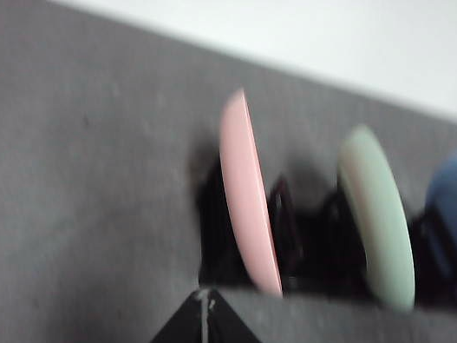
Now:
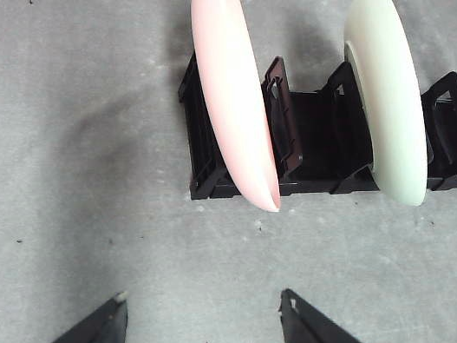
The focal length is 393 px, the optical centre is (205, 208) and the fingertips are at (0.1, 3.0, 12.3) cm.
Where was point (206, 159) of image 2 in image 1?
[217, 252]
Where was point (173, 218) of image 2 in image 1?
[180, 299]
